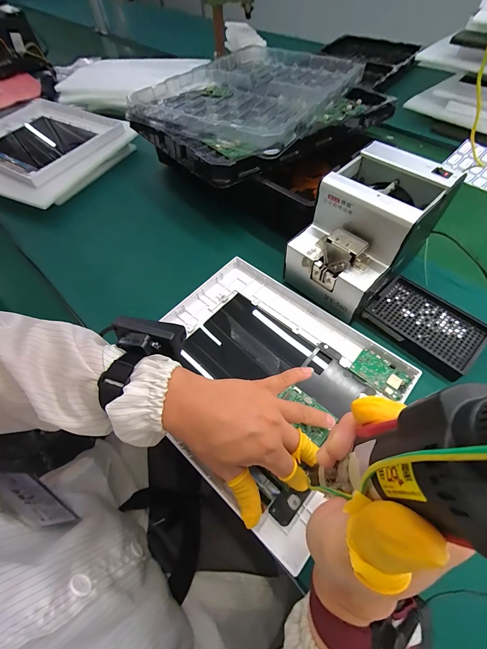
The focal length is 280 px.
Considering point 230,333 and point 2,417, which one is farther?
point 230,333

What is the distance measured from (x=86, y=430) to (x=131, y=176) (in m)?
0.67

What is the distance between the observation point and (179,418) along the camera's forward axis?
234 millimetres

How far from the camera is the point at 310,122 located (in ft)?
1.63

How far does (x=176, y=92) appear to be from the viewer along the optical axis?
0.65m

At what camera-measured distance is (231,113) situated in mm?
559

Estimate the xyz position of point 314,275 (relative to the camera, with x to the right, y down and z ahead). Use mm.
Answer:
(97, -66, 382)

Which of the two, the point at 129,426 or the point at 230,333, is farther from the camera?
the point at 230,333

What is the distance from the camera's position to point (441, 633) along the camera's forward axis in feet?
0.84

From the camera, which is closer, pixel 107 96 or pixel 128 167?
pixel 128 167

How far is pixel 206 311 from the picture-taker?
1.395 feet

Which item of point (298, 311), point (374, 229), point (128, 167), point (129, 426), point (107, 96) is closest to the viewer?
point (129, 426)

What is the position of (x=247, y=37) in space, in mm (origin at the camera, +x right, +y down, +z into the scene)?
(14, -1036, 1012)

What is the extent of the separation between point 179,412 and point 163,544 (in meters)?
0.33

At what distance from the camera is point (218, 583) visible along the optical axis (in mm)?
387

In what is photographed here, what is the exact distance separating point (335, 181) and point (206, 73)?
57.0 cm

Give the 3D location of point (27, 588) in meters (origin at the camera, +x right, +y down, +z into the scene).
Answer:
(-0.160, 0.195, 0.207)

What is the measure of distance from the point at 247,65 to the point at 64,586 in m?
1.05

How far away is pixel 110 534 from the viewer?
1.035 feet

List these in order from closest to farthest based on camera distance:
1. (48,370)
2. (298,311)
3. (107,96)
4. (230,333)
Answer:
(48,370) → (298,311) → (107,96) → (230,333)

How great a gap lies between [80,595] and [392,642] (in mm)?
243

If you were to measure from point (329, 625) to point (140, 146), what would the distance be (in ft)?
3.23

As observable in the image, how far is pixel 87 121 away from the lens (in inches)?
32.60
